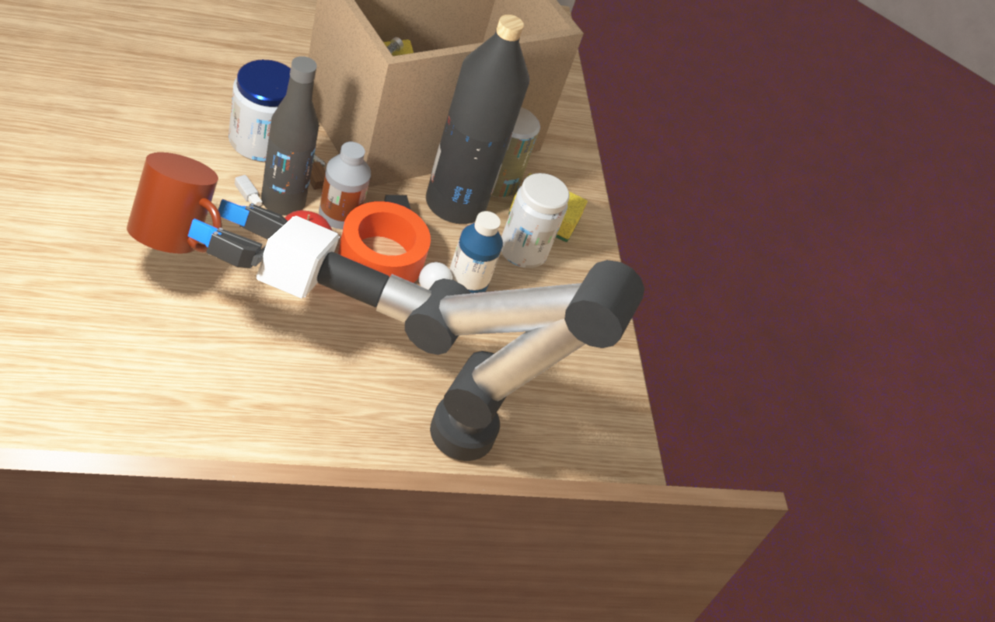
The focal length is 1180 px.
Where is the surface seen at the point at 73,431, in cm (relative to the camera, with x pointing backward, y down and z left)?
(-128.1, 13.2, 46.2)

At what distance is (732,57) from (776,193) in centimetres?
51.5

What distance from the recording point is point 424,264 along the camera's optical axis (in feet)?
5.082

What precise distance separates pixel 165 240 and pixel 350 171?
276 mm

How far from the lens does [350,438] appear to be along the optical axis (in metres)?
1.363

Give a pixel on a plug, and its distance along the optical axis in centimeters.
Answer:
(247, 190), 155.2 centimeters

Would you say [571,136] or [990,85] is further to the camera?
[990,85]

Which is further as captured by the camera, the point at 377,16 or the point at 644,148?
the point at 644,148

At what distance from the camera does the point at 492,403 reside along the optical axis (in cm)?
130.3

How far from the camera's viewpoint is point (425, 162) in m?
1.652

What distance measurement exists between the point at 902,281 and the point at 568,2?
1194mm

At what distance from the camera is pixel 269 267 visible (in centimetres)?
130.6

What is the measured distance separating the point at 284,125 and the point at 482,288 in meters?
0.327

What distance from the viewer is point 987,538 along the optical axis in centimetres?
232.9

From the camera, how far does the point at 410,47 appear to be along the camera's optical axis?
5.471ft

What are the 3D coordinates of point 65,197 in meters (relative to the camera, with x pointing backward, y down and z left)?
(-1.486, -0.143, 0.545)

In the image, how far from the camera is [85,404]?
1.306 meters

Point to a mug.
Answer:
[172,203]

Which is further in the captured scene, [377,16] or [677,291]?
[677,291]
